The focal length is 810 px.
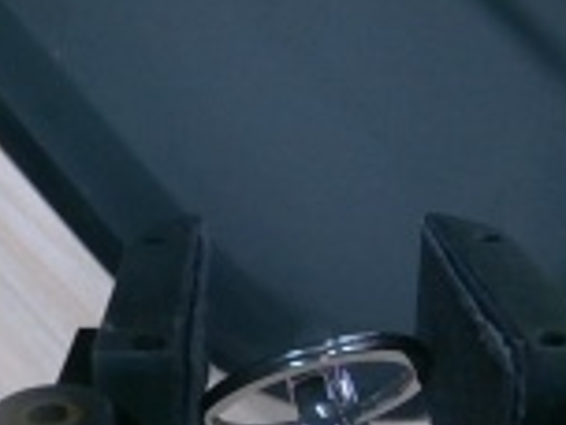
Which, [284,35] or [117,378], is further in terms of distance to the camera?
[284,35]

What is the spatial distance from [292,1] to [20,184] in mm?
85

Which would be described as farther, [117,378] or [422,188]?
[422,188]

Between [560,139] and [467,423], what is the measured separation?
0.135 m

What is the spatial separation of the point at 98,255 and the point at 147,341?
0.448ft

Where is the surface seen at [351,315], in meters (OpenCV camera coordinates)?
(0.017, 0.026, 0.207)

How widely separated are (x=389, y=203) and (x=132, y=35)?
0.258 feet

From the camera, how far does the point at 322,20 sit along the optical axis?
0.208 m

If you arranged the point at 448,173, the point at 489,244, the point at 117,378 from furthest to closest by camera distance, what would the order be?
the point at 448,173, the point at 489,244, the point at 117,378

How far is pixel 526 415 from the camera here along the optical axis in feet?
0.246

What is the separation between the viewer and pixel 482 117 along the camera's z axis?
0.680 ft

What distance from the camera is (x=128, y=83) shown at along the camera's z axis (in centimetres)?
20.9

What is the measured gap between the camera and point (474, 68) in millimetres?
207

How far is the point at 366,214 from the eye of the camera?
0.208 m

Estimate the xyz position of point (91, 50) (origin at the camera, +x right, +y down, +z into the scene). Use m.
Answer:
(-0.050, -0.042, 0.209)

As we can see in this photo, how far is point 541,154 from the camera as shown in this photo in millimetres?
207

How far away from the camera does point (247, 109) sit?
0.208m
